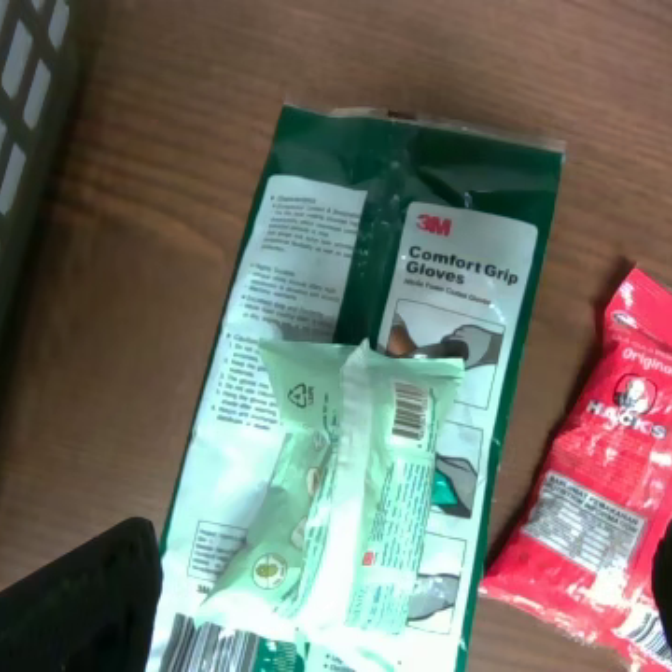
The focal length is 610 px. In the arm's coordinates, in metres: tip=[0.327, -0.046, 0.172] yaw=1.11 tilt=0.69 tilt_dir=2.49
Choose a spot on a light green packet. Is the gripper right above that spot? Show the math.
Light green packet: at (316, 581)
Where the gripper would land: (343, 506)
Error right in the picture ≈ -0.008 m
Error up in the picture ≈ -0.026 m
Picture right, in the arm's axes = (cos(yaw), sin(yaw)) = (cos(1.11), sin(1.11)) = (0.445, 0.896)
Picture up, in the arm's axes = (-sin(yaw), cos(yaw)) = (-0.896, 0.445)
Move = error right * picture right + error up * picture up = -0.008 * (0.445, 0.896) + (-0.026) * (-0.896, 0.445) = (0.020, -0.019) m
New position = tip + move = (0.327, -0.046) + (0.020, -0.019) = (0.347, -0.065) m
Length of the move = sqrt(0.020^2 + (-0.019)^2) = 0.028 m
Lined up (within 0.02 m)? 0.028 >= 0.02, so no
